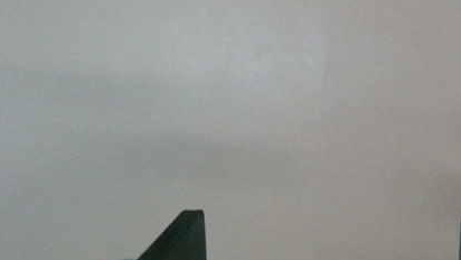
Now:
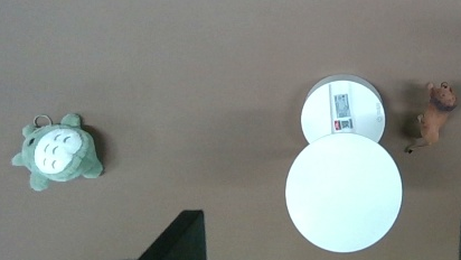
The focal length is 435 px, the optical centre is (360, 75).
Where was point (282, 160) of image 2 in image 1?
out of view
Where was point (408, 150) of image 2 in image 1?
out of view
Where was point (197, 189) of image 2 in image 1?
out of view
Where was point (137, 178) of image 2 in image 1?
out of view
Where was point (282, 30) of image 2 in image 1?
[138, 239]
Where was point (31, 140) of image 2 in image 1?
out of view
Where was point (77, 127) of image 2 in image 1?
out of view
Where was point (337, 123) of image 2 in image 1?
out of view
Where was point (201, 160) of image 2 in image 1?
out of view
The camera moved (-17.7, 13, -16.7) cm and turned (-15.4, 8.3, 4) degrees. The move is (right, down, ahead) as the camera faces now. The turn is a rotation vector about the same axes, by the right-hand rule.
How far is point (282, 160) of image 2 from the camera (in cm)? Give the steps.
Same point in image 1: out of view, so can't triangulate
Depth ~ 65.5 cm
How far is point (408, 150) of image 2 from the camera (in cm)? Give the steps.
Same point in image 1: out of view, so can't triangulate
Depth ~ 65.6 cm
